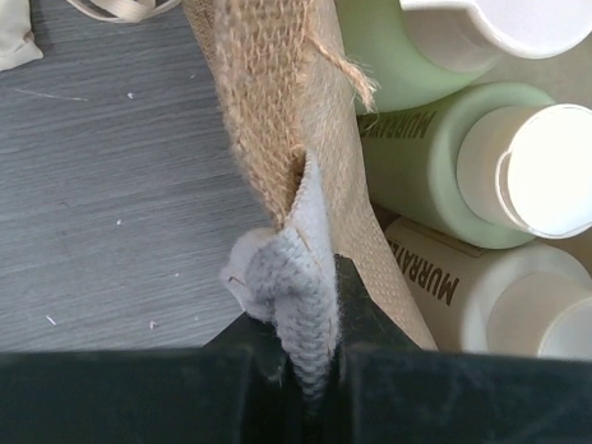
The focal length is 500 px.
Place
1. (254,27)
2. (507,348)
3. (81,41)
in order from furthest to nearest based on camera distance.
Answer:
(81,41) → (507,348) → (254,27)

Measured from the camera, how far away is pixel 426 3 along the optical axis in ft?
0.396

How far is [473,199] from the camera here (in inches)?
7.15

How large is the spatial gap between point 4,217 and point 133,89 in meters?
0.101

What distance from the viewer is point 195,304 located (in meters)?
0.310

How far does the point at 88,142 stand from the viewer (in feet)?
0.931

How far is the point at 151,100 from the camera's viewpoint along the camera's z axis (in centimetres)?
28.5

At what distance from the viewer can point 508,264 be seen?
0.204 m

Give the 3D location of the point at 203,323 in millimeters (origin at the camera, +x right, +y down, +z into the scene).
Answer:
(-57, 62, 313)

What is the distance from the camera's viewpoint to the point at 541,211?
6.44 inches

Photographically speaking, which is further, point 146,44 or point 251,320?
point 146,44

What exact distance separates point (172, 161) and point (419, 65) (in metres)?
0.171

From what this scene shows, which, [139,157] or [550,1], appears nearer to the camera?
[550,1]

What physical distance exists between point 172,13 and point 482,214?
20.3 cm

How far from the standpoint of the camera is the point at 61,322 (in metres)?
0.299

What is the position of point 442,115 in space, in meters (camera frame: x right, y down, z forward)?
(0.057, -0.042, 0.192)

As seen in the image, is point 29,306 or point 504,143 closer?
point 504,143

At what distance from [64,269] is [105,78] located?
0.112m

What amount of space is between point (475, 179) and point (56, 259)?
23.5 cm

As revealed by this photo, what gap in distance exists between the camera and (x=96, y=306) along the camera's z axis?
30.1 centimetres

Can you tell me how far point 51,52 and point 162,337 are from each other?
17.4cm

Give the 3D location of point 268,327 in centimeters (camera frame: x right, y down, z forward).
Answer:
(-0.5, 1.9, 9.0)

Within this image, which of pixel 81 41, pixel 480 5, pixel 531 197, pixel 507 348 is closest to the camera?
pixel 480 5
